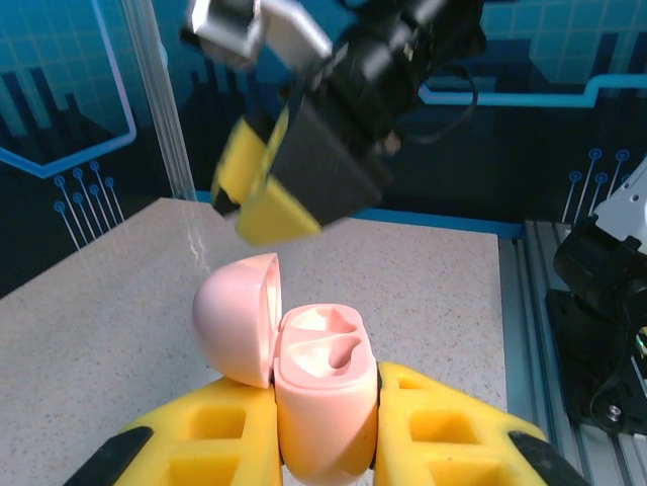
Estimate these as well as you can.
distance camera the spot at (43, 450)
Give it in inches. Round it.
Approximately 15 in
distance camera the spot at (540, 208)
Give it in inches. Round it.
Approximately 27 in
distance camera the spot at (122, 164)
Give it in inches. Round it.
Approximately 31 in
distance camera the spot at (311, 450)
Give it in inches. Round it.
Approximately 3 in
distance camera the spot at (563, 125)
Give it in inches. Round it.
Approximately 24 in
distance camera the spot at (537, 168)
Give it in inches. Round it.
Approximately 26 in
